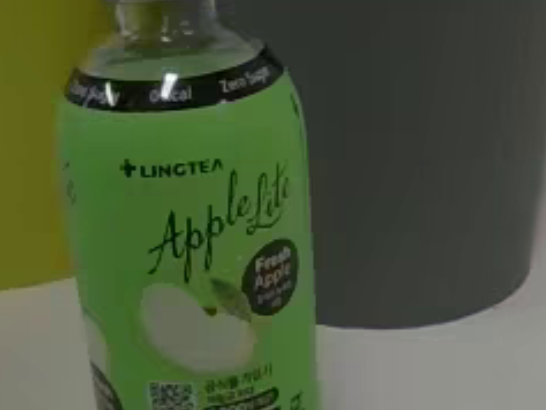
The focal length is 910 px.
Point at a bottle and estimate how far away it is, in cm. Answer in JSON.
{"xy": [183, 166], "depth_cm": 20.3}
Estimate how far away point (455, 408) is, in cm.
35.4
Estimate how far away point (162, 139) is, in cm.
20.2
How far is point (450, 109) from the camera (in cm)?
37.0
